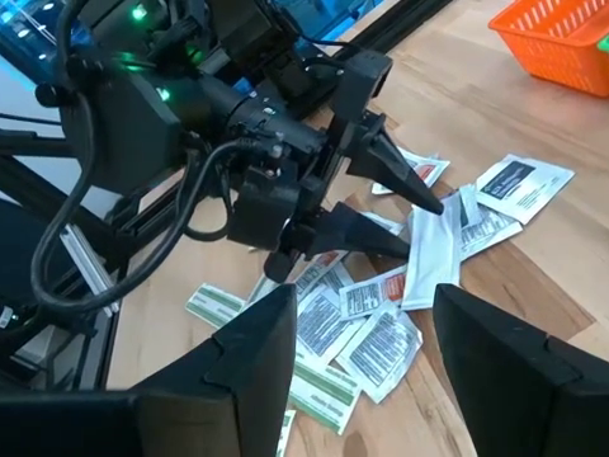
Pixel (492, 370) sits 7.3 cm from the camera.
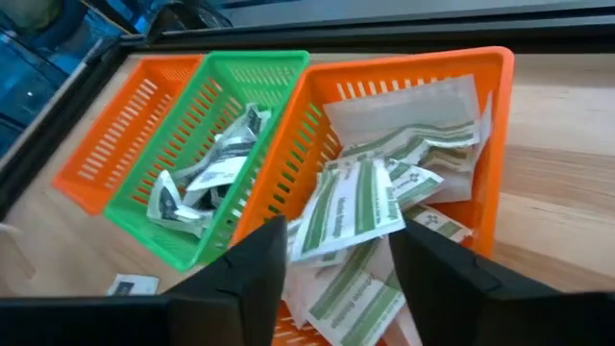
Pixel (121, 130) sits 31.7 cm from the camera.
